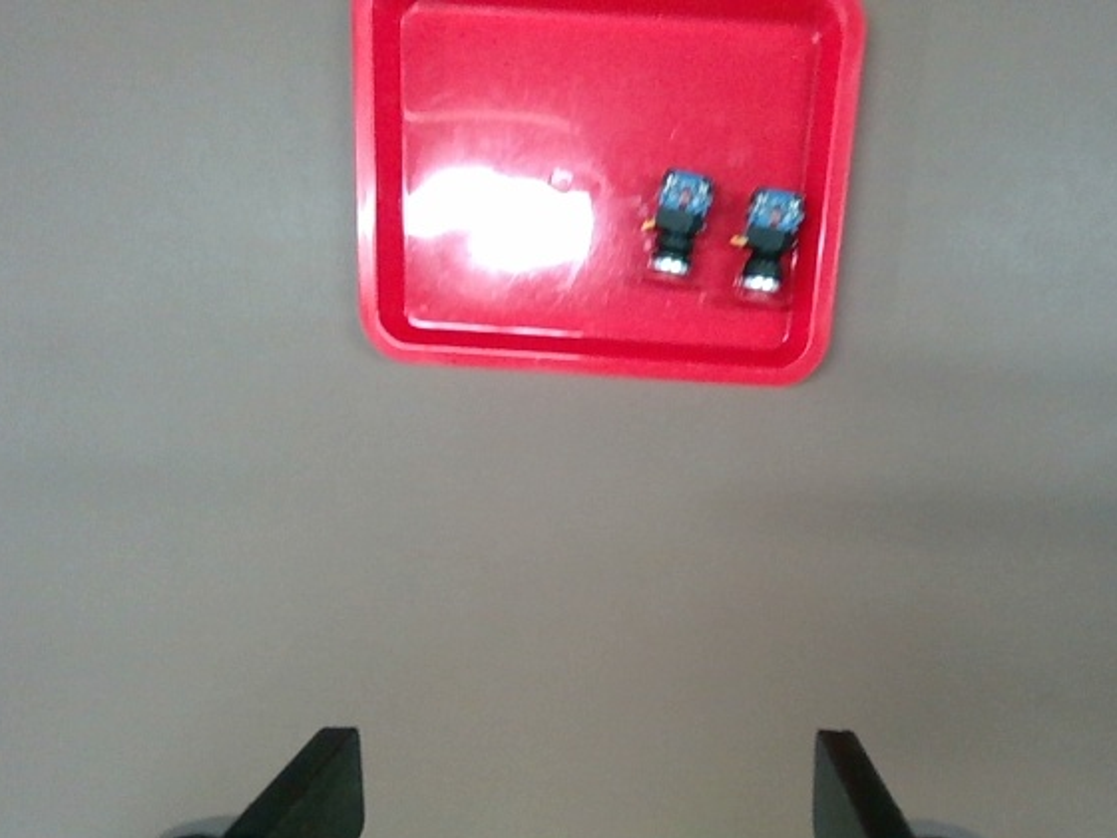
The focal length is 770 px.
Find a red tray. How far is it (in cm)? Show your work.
Position in the image: (522, 124)
Opposite edges: (359, 192), (845, 192)
Size in pixels = 845 - 359 = 486 px
Actual size ≈ 33.5 cm
Distance = focal length · actual size / size in pixels = 770 · 33.5 / 486 = 53.1 cm
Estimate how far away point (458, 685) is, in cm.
65.6
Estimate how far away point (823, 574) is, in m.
0.619
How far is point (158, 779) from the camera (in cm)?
69.2
